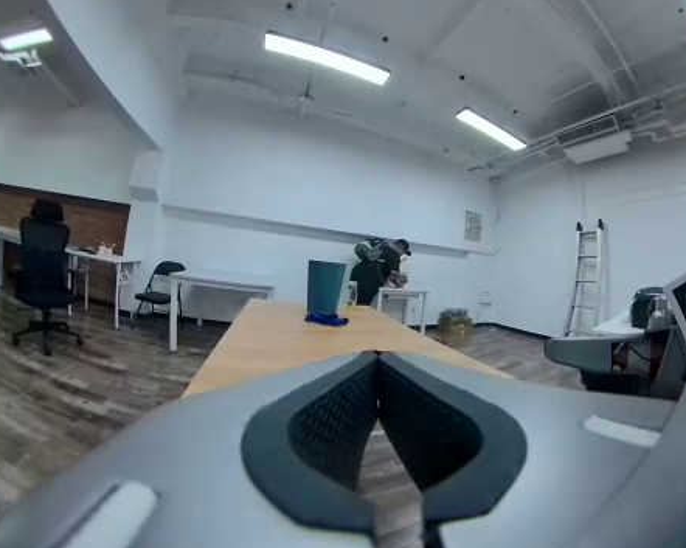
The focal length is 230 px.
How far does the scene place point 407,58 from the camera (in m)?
1.887

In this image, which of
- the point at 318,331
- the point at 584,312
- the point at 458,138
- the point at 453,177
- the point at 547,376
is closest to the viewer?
the point at 318,331

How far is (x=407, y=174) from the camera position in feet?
11.438

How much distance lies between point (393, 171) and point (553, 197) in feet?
9.337

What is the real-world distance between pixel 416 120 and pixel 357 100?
99.3 cm

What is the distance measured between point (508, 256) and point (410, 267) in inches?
80.30

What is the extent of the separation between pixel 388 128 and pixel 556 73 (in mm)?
2360

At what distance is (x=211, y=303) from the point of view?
296.6 centimetres

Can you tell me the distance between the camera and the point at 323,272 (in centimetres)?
122.9

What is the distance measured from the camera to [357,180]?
3.272 metres

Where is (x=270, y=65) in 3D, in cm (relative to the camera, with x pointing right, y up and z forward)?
(-97.9, 247.6, 216.5)

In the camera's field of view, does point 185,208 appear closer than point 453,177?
Yes

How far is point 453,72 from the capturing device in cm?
193.7

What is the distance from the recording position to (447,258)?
12.544 ft

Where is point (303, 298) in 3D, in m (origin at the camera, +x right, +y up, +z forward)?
(-0.553, -0.350, 3.308)

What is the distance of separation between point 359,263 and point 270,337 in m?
2.358

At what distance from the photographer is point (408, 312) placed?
3.653m

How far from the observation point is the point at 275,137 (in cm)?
286.9

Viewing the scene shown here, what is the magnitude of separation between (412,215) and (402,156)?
1.011m

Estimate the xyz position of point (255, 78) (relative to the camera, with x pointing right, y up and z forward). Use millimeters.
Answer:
(-1194, 2385, 2278)

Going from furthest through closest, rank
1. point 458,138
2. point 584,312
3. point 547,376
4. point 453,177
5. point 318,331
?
1. point 453,177
2. point 458,138
3. point 584,312
4. point 547,376
5. point 318,331

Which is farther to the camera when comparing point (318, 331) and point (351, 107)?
point (351, 107)
